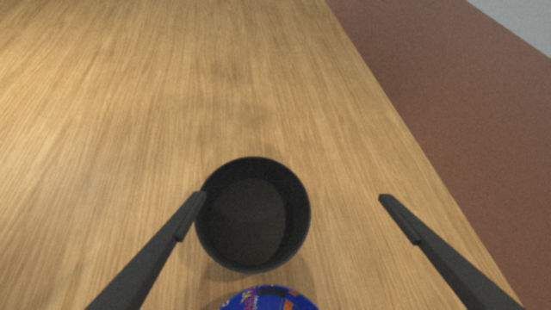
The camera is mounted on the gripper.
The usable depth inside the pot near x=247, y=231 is 6.2 cm.
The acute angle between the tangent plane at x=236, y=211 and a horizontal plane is 0°.
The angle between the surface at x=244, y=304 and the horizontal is 46°.
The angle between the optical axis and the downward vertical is 33°.
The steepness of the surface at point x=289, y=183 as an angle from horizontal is 83°.
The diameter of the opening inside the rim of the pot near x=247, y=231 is 15.1 cm.
